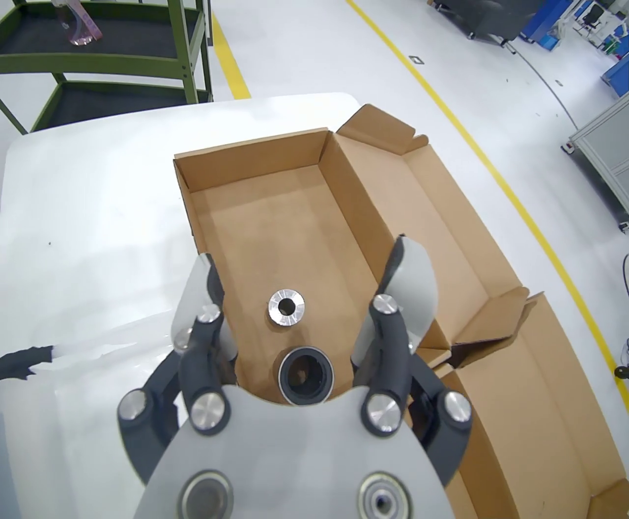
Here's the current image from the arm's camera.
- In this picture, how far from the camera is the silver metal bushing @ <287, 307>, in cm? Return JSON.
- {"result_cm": 26.6}
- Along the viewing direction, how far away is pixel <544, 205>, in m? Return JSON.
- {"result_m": 1.346}
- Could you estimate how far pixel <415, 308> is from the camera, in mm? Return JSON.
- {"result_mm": 88}
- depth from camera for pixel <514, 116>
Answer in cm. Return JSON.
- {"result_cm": 169.2}
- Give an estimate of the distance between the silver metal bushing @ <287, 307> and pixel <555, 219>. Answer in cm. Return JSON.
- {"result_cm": 190.0}
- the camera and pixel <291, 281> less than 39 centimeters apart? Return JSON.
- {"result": true}
